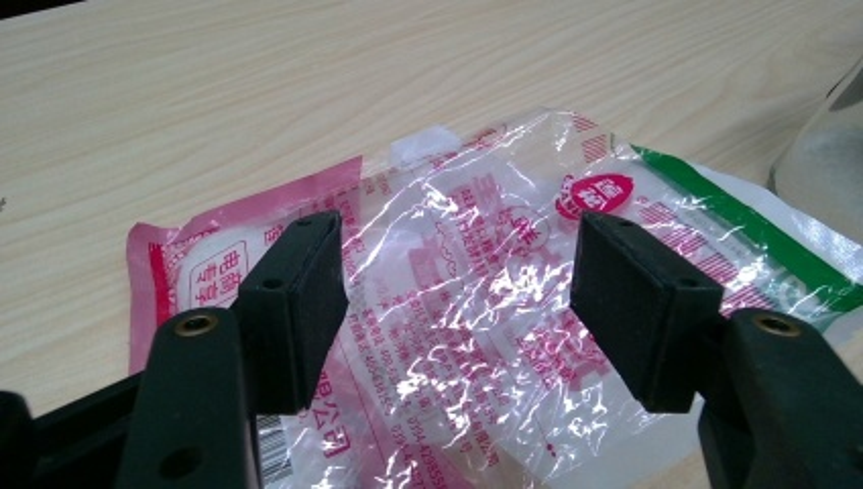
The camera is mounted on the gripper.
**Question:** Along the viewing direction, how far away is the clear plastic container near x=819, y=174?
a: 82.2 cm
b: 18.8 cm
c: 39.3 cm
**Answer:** b: 18.8 cm

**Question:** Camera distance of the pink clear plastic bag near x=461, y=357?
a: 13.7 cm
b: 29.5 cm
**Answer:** a: 13.7 cm

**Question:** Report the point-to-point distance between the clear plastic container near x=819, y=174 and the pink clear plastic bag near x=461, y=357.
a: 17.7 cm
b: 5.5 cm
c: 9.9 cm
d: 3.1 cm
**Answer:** a: 17.7 cm

